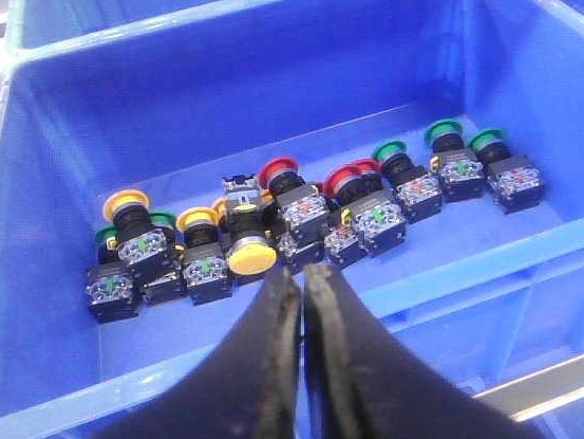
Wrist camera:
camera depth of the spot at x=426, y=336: 11.2 inches
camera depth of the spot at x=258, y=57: 18.5 inches
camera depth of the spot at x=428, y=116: 21.6 inches
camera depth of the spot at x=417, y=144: 20.6 inches
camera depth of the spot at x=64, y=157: 18.5 inches
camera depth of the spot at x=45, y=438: 8.7 inches
